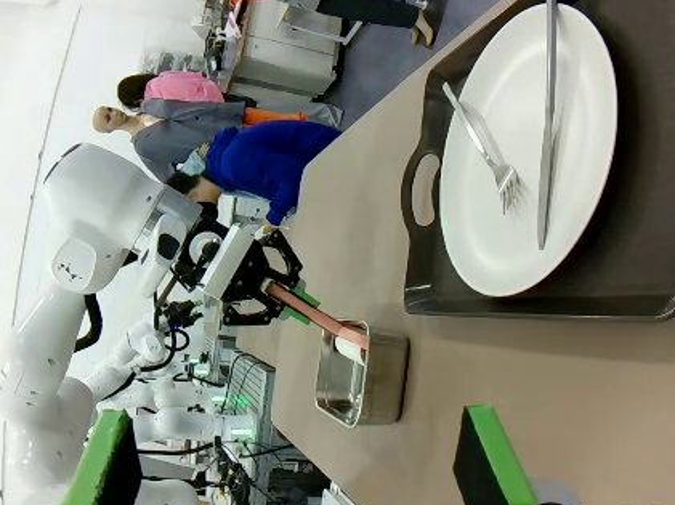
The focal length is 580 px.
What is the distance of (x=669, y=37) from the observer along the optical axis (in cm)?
34.1

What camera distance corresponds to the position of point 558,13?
439 mm

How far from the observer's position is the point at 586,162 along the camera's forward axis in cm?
40.2

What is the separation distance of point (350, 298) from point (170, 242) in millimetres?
367

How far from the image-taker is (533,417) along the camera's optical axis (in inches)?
17.22

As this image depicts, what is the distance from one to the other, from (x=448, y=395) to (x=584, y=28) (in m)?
0.370

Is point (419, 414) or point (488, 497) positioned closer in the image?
point (488, 497)

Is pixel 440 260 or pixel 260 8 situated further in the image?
pixel 260 8

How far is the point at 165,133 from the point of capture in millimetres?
3271

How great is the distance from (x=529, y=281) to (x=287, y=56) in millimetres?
4325

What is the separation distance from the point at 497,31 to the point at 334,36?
4124mm

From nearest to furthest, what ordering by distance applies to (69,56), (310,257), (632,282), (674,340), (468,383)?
1. (674,340)
2. (632,282)
3. (468,383)
4. (310,257)
5. (69,56)

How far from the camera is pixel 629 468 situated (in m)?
0.330

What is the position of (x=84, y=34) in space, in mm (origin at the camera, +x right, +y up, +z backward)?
(-1990, 1748, -4105)

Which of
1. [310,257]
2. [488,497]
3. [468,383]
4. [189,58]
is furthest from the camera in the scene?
[189,58]

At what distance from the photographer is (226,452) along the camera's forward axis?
7.260 feet

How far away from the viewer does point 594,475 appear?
0.358m

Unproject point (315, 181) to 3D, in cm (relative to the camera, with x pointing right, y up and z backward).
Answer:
(-4.7, 14.9, -122.6)

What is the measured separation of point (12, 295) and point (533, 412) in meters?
4.358

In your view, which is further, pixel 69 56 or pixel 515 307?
pixel 69 56

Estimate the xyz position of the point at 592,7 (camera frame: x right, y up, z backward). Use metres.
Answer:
(0.214, 0.205, -0.426)

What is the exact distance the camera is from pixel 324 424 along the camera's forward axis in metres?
0.910

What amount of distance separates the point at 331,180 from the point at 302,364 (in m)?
0.358
